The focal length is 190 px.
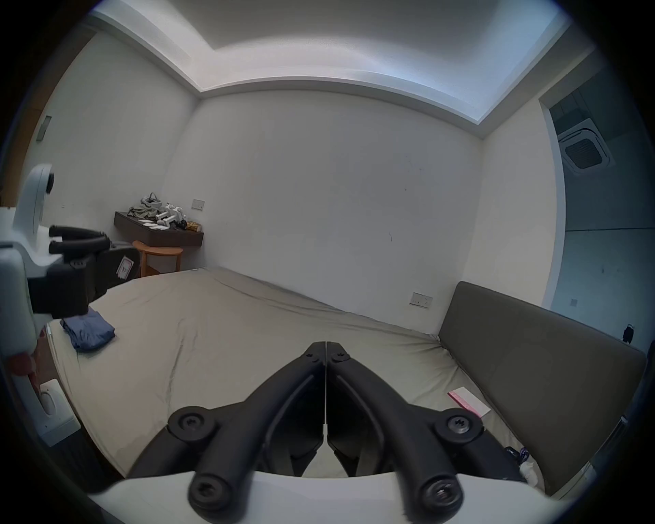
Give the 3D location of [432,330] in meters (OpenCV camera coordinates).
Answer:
(0.870, 0.561, 1.390)

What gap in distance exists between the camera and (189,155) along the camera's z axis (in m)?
1.59

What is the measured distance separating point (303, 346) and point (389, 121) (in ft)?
5.85

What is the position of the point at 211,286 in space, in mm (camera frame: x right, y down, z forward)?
(-764, 161, 1123)

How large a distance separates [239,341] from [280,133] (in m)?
1.66

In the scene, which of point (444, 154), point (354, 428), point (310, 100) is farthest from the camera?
point (310, 100)

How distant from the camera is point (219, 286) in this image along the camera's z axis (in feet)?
3.85

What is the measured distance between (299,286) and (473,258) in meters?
1.40

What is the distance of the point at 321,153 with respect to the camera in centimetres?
141.9

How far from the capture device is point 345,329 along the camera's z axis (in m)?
1.15

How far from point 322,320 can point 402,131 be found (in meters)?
1.61

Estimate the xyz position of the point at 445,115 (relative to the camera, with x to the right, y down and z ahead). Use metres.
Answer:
(1.032, -1.294, 1.165)

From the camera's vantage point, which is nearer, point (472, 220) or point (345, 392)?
point (345, 392)

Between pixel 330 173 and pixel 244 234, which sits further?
pixel 244 234

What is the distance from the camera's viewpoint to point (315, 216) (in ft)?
4.80

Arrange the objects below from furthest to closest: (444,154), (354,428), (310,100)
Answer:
(310,100), (444,154), (354,428)

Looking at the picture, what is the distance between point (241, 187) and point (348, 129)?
41.57 inches

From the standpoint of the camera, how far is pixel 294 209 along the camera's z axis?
4.858 ft

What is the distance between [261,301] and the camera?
117.4 cm

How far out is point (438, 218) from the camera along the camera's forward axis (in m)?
1.33

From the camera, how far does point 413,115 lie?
1.28m

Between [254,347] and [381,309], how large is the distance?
1.03m
